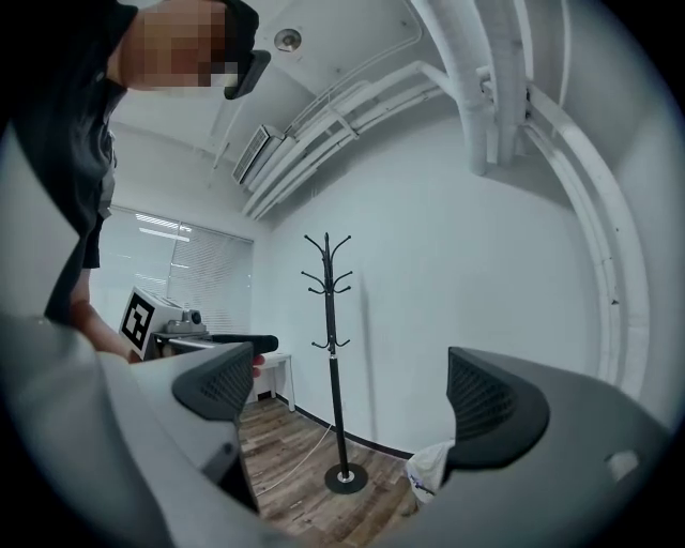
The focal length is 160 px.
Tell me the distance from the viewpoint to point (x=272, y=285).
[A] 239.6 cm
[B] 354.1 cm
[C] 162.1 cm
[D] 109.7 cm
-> [A] 239.6 cm
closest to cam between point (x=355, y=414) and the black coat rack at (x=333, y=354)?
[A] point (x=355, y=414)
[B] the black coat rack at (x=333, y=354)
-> [B] the black coat rack at (x=333, y=354)
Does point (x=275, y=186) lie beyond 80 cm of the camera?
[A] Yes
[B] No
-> [A] Yes
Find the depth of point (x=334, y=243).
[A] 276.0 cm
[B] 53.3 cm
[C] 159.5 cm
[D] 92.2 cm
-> [C] 159.5 cm
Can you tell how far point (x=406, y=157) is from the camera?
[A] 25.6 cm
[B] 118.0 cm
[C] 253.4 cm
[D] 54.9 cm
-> [B] 118.0 cm
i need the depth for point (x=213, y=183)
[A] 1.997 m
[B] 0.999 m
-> [A] 1.997 m
